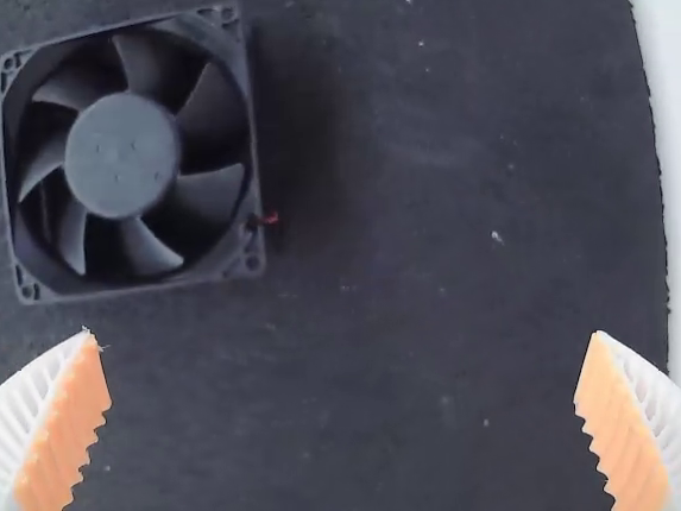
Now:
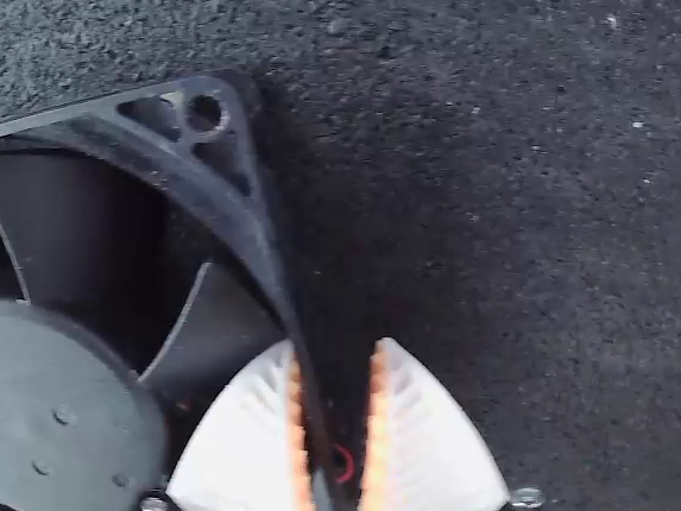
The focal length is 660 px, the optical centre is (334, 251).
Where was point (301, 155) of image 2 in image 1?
[271, 57]
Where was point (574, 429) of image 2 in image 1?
[409, 198]
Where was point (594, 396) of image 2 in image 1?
[417, 178]
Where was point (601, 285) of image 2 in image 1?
[411, 116]
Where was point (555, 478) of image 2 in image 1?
[404, 232]
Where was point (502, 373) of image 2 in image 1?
[365, 162]
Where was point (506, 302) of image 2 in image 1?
[364, 123]
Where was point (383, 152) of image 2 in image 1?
[306, 56]
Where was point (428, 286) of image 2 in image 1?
[326, 116]
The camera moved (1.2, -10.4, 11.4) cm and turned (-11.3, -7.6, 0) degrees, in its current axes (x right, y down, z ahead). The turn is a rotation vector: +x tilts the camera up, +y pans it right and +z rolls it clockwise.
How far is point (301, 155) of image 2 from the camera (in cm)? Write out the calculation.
Match in image 1: (271, 57)
Lens distortion: too large to triangulate
Estimated depth ≈ 10.8 cm
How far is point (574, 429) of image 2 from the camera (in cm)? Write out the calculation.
Match in image 1: (409, 198)
Lens distortion: too large to triangulate
Estimated depth ≈ 12.0 cm
